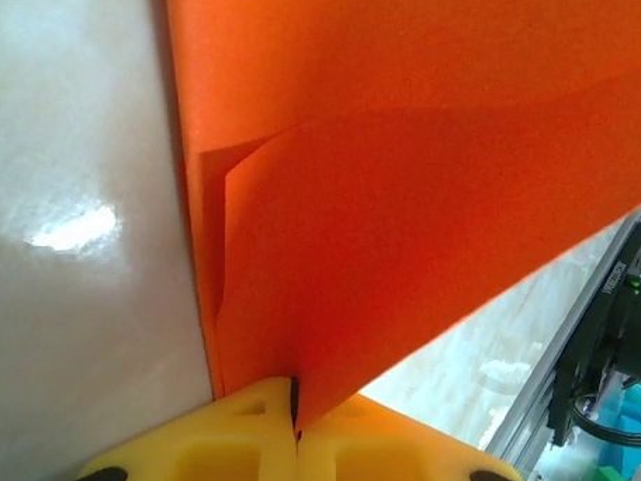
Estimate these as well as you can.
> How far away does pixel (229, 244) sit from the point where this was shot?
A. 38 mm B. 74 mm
B. 74 mm
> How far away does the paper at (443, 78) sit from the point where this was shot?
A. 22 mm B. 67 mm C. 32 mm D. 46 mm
B. 67 mm
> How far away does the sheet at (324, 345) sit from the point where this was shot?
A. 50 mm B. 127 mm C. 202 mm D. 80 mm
D. 80 mm
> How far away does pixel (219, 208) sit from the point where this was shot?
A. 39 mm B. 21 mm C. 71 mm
C. 71 mm
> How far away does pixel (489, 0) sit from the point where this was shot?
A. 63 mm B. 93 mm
A. 63 mm
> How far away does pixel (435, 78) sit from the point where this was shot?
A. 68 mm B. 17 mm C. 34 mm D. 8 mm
A. 68 mm
